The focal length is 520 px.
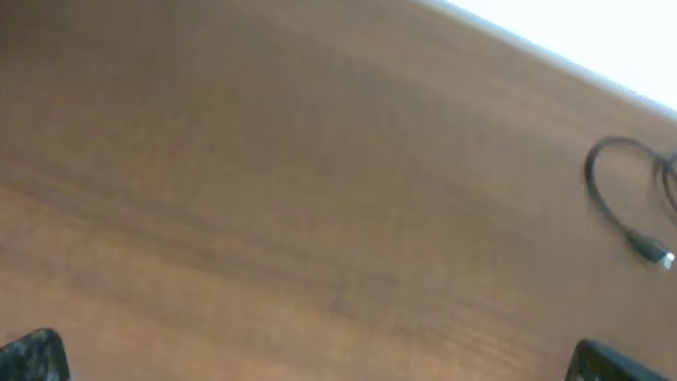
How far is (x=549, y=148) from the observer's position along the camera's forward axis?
1.979ft

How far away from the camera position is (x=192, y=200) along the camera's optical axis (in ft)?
1.419

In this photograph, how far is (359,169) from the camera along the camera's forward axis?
0.502 meters

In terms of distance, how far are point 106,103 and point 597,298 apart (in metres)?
0.506

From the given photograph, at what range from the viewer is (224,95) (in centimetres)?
48.5

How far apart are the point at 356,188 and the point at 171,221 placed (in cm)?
17.0

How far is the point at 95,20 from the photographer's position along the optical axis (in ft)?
1.547

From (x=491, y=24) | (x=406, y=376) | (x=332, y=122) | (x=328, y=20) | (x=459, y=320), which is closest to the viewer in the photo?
(x=406, y=376)

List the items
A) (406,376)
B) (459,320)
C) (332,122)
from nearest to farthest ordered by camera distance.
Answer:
(406,376) < (459,320) < (332,122)

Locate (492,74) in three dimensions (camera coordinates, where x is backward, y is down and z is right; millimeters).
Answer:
(-624, -139, 184)

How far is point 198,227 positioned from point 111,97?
0.458 feet

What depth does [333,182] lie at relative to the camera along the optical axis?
1.595 ft

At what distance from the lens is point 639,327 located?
54.0 centimetres

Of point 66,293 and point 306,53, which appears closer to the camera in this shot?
point 66,293

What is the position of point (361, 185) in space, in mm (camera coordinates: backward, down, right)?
(-495, -5, 21)

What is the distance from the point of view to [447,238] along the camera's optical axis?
0.505m

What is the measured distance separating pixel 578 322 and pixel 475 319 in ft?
0.383

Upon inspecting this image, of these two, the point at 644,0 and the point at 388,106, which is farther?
the point at 644,0

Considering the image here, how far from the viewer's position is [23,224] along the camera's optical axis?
0.380 metres

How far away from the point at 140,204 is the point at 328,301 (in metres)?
0.172

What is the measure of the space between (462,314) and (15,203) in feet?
1.245

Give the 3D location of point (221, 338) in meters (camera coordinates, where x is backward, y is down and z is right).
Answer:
(-0.396, 0.112, -0.089)

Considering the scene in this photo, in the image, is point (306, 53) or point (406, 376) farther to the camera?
point (306, 53)
